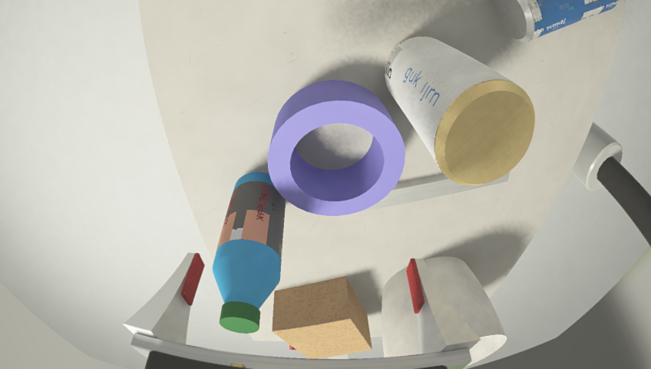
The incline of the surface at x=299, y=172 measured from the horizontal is 90°.
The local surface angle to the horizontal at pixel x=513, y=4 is 90°.
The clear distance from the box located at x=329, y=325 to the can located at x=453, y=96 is 27 centimetres.
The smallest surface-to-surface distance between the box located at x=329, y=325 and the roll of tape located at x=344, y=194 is 17 centimetres.
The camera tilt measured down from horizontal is 52°.
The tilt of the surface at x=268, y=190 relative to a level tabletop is 90°.
